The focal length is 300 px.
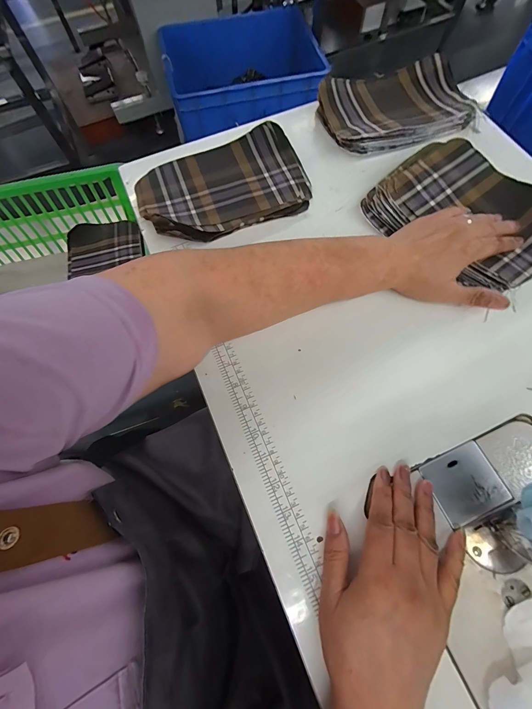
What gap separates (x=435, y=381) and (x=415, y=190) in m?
0.246

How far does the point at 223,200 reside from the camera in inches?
15.37

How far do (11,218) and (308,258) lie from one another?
0.685 meters

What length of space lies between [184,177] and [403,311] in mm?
335

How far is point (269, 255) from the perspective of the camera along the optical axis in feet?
0.877

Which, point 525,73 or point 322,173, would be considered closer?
point 322,173

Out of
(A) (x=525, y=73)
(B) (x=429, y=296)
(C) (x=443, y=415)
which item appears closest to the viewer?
(C) (x=443, y=415)

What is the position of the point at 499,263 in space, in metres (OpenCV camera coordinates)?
(0.263, -0.102, 0.335)

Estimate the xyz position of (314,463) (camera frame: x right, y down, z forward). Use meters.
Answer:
(0.047, 0.105, 0.285)

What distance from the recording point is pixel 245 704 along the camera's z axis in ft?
1.102

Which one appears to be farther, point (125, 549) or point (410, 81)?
point (410, 81)

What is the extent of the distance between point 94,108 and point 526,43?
1.786 metres

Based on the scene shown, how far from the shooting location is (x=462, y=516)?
0.871 ft

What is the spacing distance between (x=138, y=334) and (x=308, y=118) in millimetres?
452

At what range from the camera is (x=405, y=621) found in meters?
0.205

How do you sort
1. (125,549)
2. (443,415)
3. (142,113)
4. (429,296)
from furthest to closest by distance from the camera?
(142,113) > (429,296) > (443,415) > (125,549)

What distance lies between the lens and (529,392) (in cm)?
30.1

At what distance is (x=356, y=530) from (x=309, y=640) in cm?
8.8

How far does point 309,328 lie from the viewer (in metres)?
0.327

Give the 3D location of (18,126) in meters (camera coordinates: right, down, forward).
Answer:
(-1.305, -1.203, 1.564)

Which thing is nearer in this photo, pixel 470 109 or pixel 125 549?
pixel 125 549

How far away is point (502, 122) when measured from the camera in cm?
79.1

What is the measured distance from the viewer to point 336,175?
415 millimetres
